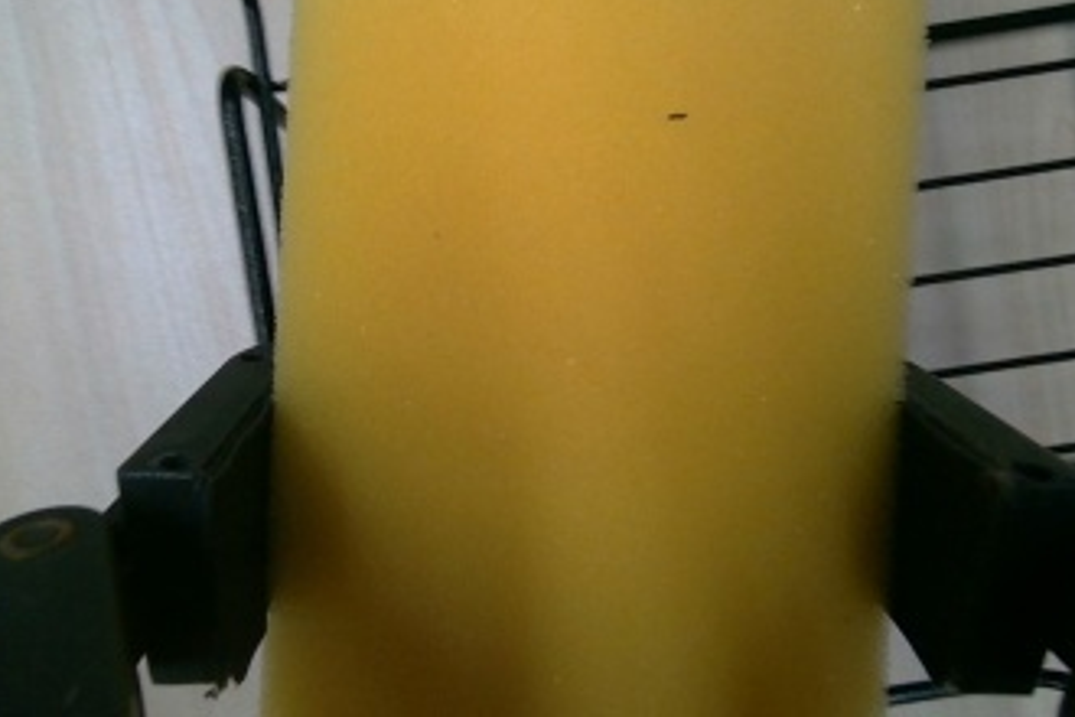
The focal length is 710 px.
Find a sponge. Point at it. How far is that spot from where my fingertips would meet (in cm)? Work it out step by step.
Where the fingertips would meet: at (546, 366), depth ≈ 11.2 cm
Sponge: at (594, 327), depth ≈ 6.3 cm
Forward = object depth − fingertip depth = 6.3 − 11.2 = -4.9 cm
Right of the fingertips ≈ 0.0 cm
Down from the fingertips ≈ -0.6 cm
Straight-line distance = √(forward² + right² + down²) = √((-4.9)² + 0.0² + (-0.6)²) = 4.9 cm
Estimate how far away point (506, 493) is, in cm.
6.5
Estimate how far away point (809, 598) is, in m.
0.067
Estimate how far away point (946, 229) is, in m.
0.166
